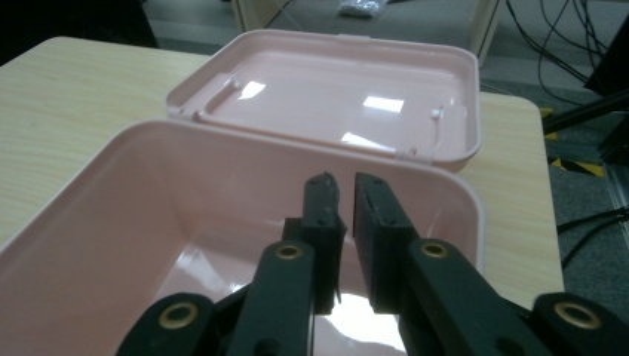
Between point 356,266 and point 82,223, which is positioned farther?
point 356,266

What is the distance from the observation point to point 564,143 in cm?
109.8

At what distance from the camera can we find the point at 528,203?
29.3 cm

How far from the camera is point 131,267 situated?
0.756ft

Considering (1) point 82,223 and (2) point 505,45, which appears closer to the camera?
(1) point 82,223

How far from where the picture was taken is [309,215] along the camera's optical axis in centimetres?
8.0

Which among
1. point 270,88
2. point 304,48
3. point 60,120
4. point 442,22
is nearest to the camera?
point 270,88

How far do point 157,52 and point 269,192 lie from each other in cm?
42.4

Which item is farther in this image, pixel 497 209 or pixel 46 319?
pixel 497 209

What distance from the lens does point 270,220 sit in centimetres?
26.1

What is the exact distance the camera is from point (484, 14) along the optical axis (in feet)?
4.274

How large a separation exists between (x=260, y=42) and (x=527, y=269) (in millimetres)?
313

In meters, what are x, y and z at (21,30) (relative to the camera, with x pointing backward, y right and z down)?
(-0.876, -0.799, -0.403)

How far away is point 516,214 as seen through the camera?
28.7 cm

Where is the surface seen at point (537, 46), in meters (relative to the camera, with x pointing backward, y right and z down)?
(-1.442, 1.010, -0.593)

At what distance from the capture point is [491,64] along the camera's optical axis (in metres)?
1.410

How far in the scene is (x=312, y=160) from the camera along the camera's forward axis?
7.58 inches

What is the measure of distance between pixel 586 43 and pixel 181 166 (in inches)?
72.88

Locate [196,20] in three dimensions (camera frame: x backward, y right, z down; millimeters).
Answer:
(-1886, -692, -930)

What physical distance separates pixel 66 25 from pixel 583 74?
187.8cm

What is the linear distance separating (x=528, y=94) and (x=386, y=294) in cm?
148.8

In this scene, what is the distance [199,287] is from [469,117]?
0.243m

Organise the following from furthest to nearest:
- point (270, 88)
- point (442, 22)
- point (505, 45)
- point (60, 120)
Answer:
1. point (442, 22)
2. point (505, 45)
3. point (60, 120)
4. point (270, 88)
